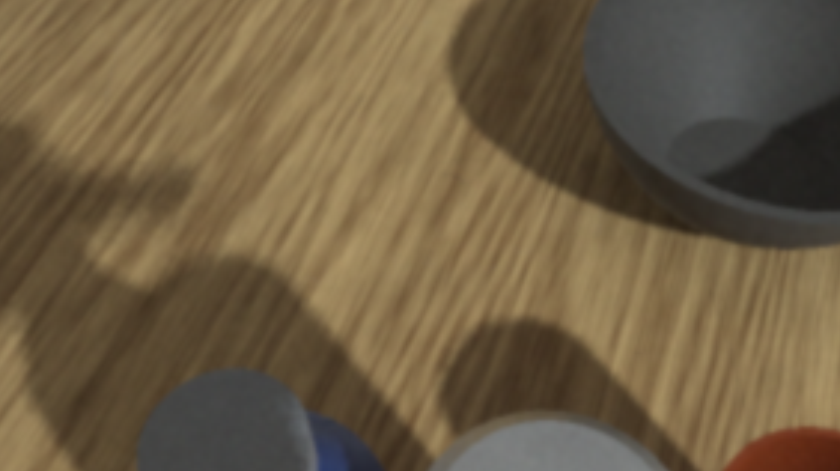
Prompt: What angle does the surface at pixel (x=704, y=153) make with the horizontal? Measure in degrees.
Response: 0 degrees

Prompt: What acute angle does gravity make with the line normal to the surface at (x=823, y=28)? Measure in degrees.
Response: 60 degrees

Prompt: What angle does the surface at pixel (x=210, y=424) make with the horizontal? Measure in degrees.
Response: 0 degrees

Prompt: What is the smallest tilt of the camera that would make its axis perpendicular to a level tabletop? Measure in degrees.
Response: 37 degrees

